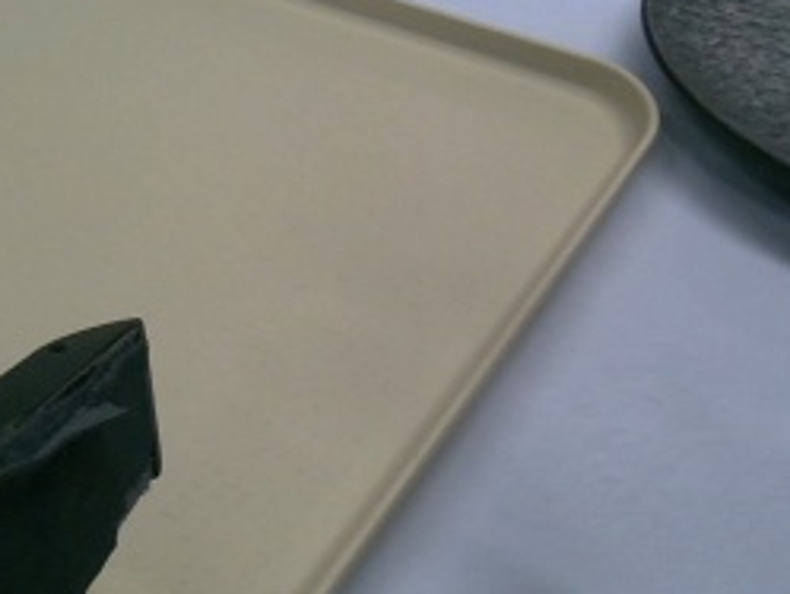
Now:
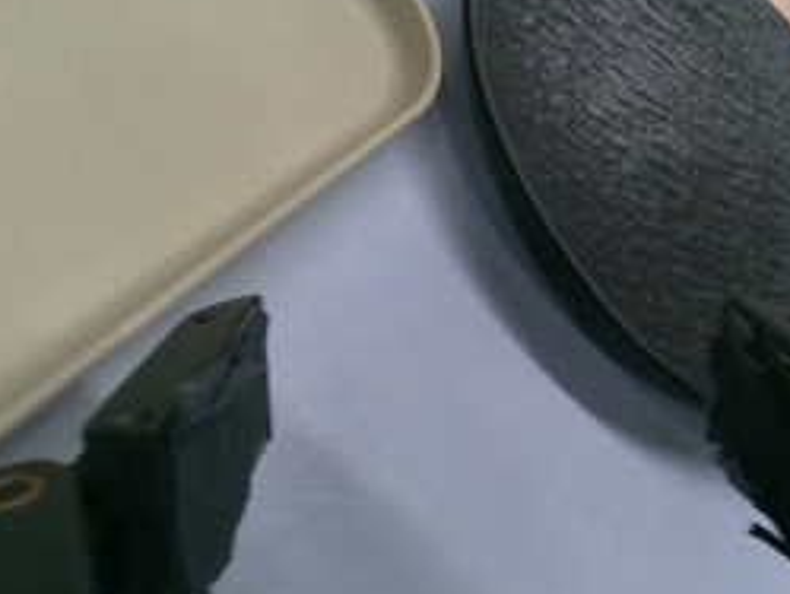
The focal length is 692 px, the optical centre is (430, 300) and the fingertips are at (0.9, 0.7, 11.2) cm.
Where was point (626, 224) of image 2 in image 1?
out of view
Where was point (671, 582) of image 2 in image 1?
out of view
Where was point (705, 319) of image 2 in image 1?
out of view
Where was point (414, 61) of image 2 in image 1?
[631, 109]
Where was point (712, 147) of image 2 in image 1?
out of view
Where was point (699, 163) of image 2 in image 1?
out of view
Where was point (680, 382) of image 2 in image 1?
out of view
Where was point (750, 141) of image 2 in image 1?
out of view
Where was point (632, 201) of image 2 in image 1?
out of view
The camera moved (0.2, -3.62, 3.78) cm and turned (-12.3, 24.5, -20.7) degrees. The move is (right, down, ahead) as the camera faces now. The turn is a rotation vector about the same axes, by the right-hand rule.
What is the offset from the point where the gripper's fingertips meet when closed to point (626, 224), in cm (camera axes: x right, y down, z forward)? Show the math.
Same point in image 1: out of view, so can't triangulate
Depth by eye ≈ 20.4 cm
Right of the camera = (x - centre x) * depth / focal length = (626 - 430) * 20.4 / 692 = 5.8 cm
Down from the camera = (y - centre y) * depth / focal length = (224 - 300) * 20.4 / 692 = -2.2 cm
From the fingertips = (right, down, depth) - fingertips = (5.8, -2.2, 20.4) - (0.9, 0.7, 11.2) = (4.9, -2.9, 9.2) cm
If I closed now, would that point be between the fingertips? no
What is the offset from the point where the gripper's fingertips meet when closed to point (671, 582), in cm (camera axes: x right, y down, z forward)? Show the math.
Same point in image 1: out of view, so can't triangulate
Depth by eye ≈ 17.6 cm
Right of the camera = (x - centre x) * depth / focal length = (671 - 430) * 17.6 / 692 = 6.1 cm
Down from the camera = (y - centre y) * depth / focal length = (582 - 300) * 17.6 / 692 = 7.2 cm
From the fingertips = (right, down, depth) - fingertips = (6.1, 7.2, 17.6) - (0.9, 0.7, 11.2) = (5.2, 6.5, 6.4) cm
If I closed now, would that point be between the fingertips? no
